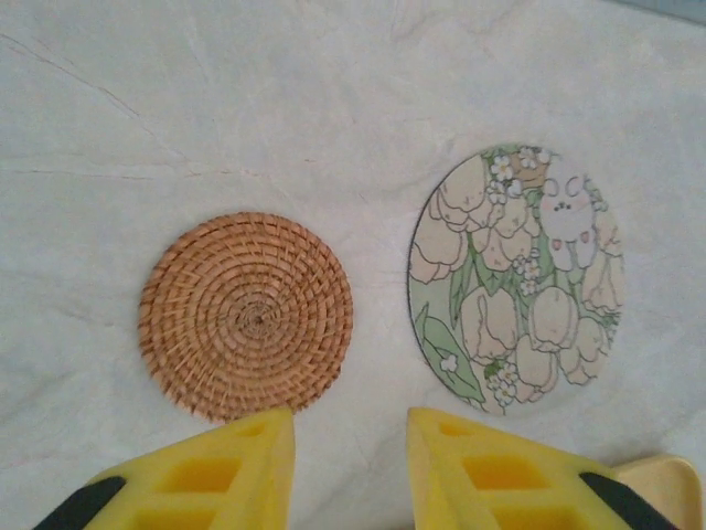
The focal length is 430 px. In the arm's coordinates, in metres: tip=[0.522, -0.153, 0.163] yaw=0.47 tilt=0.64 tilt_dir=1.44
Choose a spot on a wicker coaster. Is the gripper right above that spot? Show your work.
Wicker coaster: pixel (245, 317)
Going straight down, the gripper lands at: (244, 353)
Error right in the picture: about 0.001 m
Error up in the picture: about 0.019 m
Picture right, in the arm's axes = (cos(yaw), sin(yaw)) = (cos(0.47), sin(0.47)) = (0.892, 0.453)
Picture up, in the arm's axes = (-sin(yaw), cos(yaw)) = (-0.453, 0.892)
Move = error right * picture right + error up * picture up = 0.001 * (0.892, 0.453) + 0.019 * (-0.453, 0.892) = (-0.008, 0.017) m
New position = tip + move = (0.522, -0.153) + (-0.008, 0.017) = (0.514, -0.136) m
Distance to move = sqrt((-0.008)^2 + 0.017^2) = 0.019 m
Lined up (within 0.02 m)? 0.019 < 0.02, so yes
